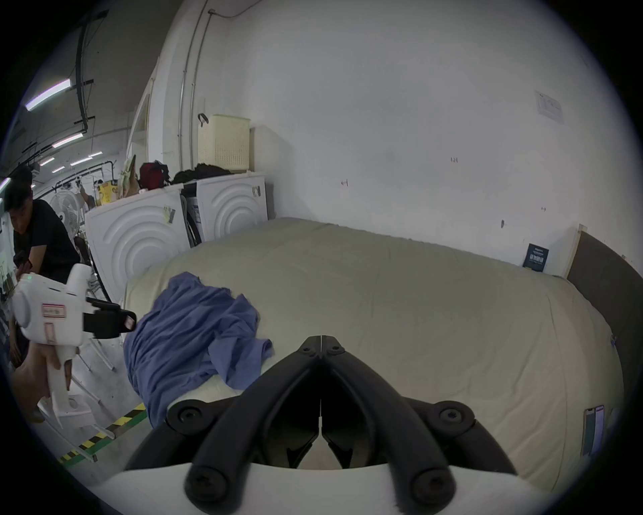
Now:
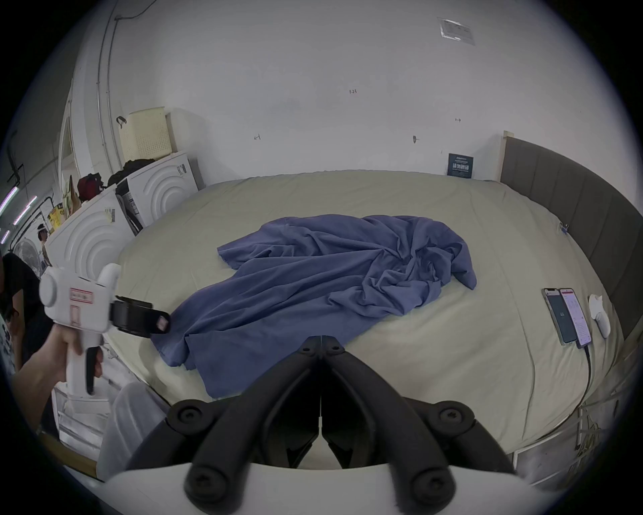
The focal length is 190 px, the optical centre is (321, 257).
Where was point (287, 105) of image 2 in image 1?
[384, 157]
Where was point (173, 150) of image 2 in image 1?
[251, 168]
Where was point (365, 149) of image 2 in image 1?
[454, 224]
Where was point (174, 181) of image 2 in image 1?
[245, 202]
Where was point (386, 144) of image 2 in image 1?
[475, 223]
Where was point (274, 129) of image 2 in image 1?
[364, 179]
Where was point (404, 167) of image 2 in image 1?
[486, 251]
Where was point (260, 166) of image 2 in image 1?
[340, 213]
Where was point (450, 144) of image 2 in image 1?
[531, 233]
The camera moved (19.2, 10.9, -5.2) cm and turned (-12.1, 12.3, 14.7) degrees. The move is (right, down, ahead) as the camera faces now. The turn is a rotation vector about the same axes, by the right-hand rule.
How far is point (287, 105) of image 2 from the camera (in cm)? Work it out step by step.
In image 1: (384, 157)
Lens distortion: too large to triangulate
Depth ~ 91.9 cm
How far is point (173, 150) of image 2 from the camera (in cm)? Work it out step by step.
In image 1: (251, 168)
Lens distortion: too large to triangulate
Depth ~ 120.5 cm
